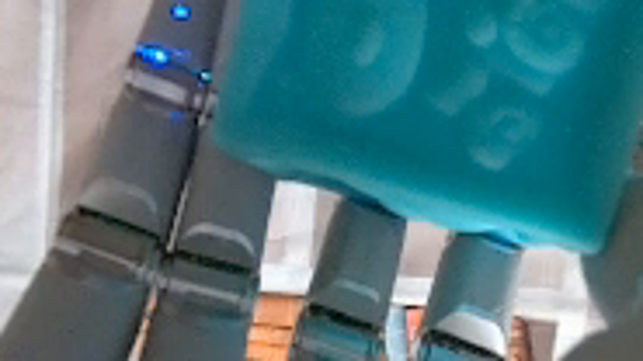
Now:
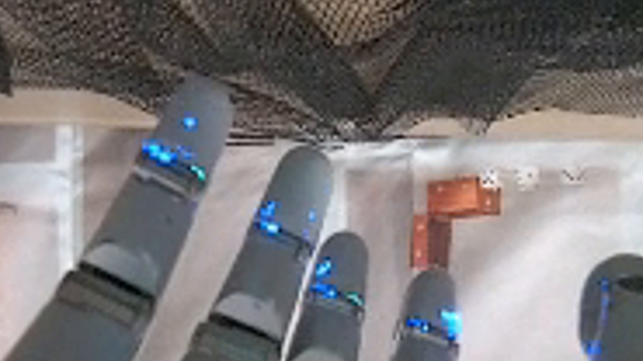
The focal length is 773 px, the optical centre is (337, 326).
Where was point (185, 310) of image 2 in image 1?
hidden
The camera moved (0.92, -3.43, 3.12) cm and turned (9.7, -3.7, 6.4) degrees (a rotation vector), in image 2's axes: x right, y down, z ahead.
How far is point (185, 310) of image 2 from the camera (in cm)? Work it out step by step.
Same point in image 1: hidden, so can't triangulate
Depth by eye: about 51.2 cm
